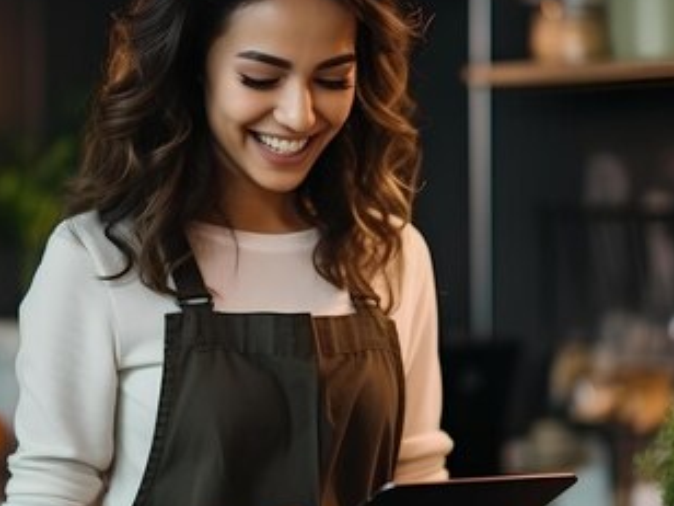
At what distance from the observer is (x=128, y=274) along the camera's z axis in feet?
8.77

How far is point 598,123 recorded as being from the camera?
14.7 ft

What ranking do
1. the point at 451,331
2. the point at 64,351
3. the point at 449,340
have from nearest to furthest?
the point at 64,351 < the point at 449,340 < the point at 451,331

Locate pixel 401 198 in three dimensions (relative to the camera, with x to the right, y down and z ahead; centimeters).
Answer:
(9, -8, 294)

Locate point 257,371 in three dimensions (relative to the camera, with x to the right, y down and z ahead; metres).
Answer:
(-0.11, 0.16, 2.71)

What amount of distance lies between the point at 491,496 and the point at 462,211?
309 cm

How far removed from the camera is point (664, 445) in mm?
3152

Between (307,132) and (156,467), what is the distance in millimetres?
484

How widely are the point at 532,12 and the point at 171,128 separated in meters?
2.02

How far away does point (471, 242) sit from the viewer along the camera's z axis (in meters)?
5.49

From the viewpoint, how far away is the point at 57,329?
8.61 ft

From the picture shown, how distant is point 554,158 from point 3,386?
1393 mm

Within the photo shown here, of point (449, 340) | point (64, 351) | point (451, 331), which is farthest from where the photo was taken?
point (451, 331)

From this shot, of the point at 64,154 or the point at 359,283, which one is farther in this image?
the point at 64,154

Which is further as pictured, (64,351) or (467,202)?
(467,202)

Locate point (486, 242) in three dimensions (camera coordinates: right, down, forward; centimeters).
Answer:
(35, -3, 469)

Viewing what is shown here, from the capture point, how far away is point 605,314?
4.46 m

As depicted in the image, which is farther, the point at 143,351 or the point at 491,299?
the point at 491,299

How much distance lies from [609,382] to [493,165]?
58 centimetres

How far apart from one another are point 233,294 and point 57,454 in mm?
339

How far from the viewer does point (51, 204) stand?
4.88 metres

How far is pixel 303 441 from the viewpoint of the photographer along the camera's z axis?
272 centimetres

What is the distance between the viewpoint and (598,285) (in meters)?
4.48
